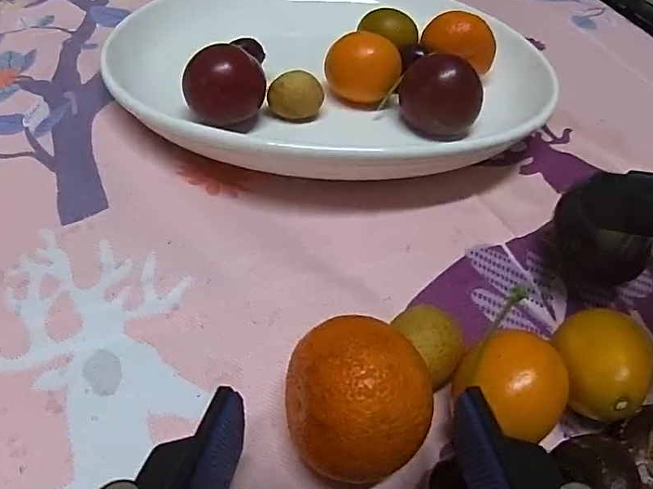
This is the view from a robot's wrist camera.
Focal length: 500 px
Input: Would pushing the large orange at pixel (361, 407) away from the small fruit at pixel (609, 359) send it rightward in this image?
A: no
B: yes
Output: A
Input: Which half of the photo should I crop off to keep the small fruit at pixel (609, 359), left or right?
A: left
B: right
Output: A
